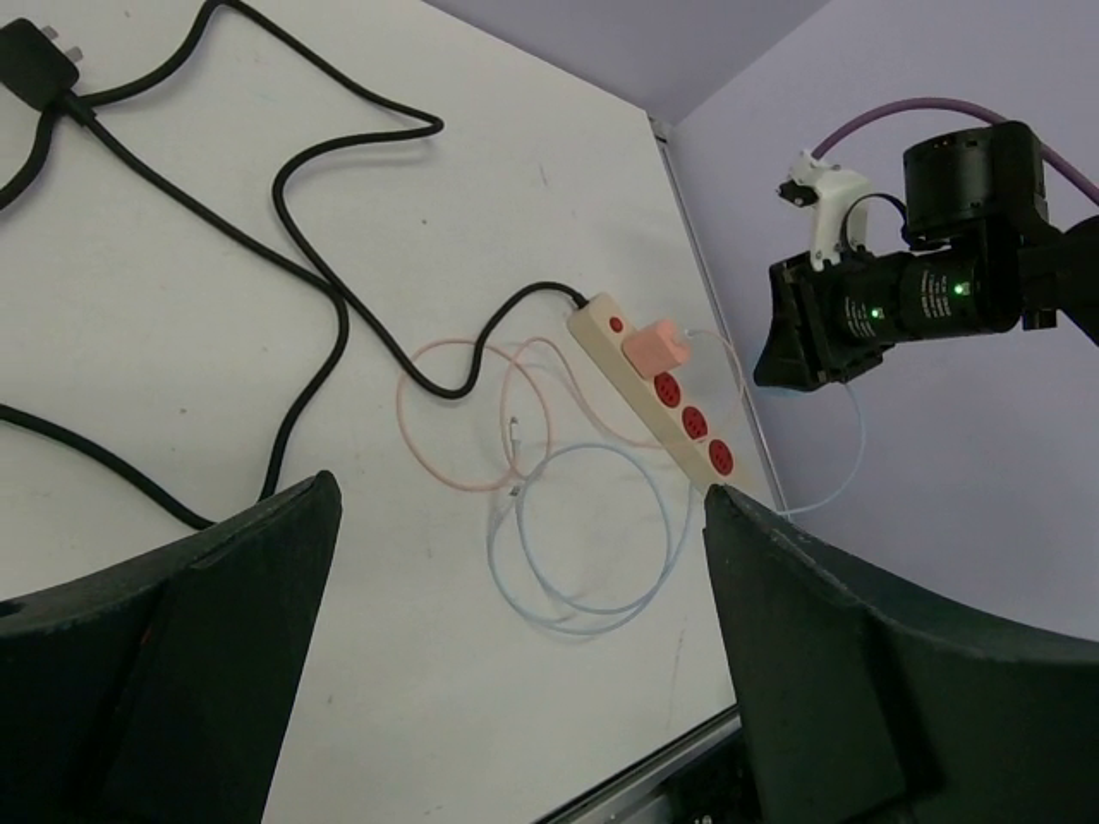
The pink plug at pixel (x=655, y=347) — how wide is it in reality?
1.9in
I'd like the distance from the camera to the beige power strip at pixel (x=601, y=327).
23.8in
